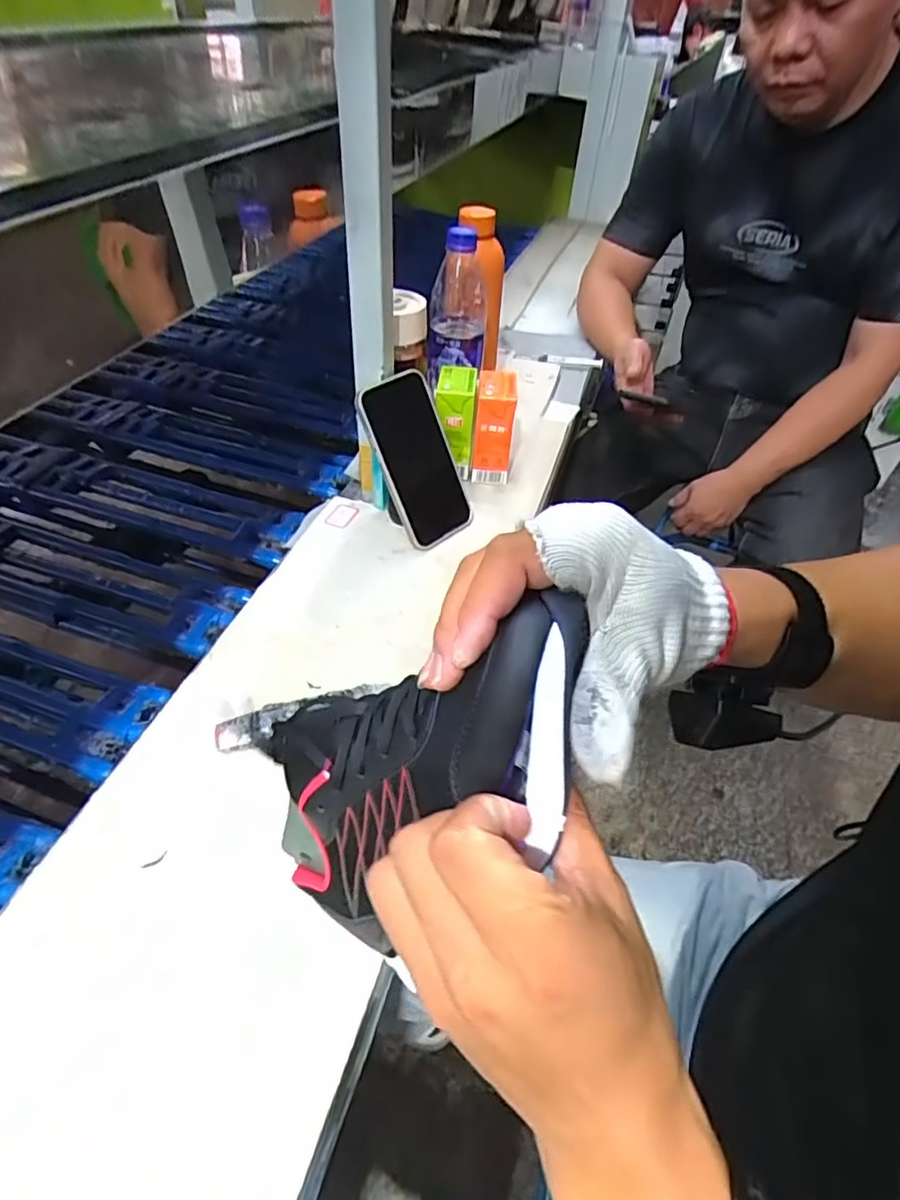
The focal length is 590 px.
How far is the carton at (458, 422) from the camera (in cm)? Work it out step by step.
Opposite edges: (472, 367), (462, 479)
True size across the line of sight ~ 12.5 cm
Apparent size = sqrt((472 - 462)**2 + (479 - 367)**2) = 112 px
Depth = focal length * true size / apparent size = 590 * 12.5 / 112 = 65.8 cm
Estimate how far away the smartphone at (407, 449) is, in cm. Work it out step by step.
Opposite edges: (386, 379), (445, 540)
True size across the line of sight ~ 16.9 cm
Apparent size = sqrt((445 - 386)**2 + (540 - 379)**2) = 171 px
Depth = focal length * true size / apparent size = 590 * 16.9 / 171 = 58.3 cm
